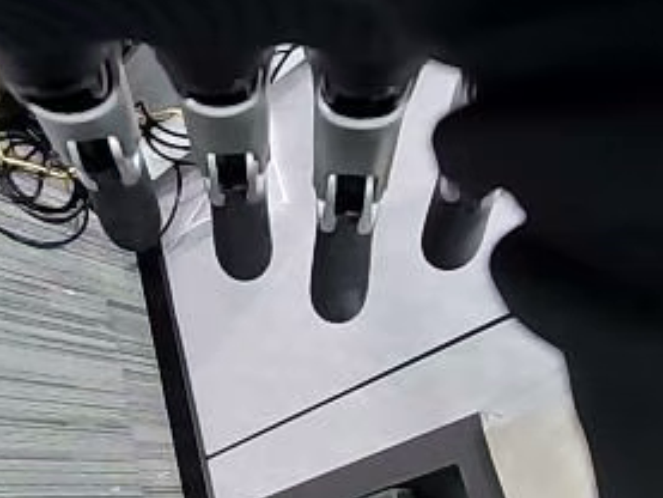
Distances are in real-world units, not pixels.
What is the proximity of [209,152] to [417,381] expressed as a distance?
27.06 inches

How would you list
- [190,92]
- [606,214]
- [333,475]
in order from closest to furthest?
[606,214] < [190,92] < [333,475]

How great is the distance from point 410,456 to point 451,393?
1.595ft

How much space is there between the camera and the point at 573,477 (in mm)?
284

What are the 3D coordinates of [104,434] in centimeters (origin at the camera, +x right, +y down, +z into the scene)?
(-28.3, 22.9, 89.6)

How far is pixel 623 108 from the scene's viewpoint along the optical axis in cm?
5.4

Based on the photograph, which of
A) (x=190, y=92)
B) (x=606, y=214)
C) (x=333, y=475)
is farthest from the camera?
(x=333, y=475)

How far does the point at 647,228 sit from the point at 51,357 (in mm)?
919

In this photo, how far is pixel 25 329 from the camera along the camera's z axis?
34.63 inches

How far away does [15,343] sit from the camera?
0.860m

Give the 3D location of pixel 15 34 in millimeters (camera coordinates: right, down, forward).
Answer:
(-35, -23, 87)

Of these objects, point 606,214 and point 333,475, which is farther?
point 333,475

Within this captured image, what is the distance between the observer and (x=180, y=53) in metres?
0.090

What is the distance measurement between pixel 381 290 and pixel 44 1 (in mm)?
802

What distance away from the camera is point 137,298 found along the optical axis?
107.1 cm

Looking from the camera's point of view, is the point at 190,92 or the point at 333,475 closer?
the point at 190,92

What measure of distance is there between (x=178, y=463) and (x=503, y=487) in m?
0.753

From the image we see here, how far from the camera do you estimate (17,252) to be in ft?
3.053

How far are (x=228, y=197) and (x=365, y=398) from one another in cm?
70.1

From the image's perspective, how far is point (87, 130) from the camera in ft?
0.443

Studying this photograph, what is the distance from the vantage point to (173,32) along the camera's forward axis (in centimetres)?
8.1

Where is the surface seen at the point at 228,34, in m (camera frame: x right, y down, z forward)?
(-0.011, -0.021, 0.080)
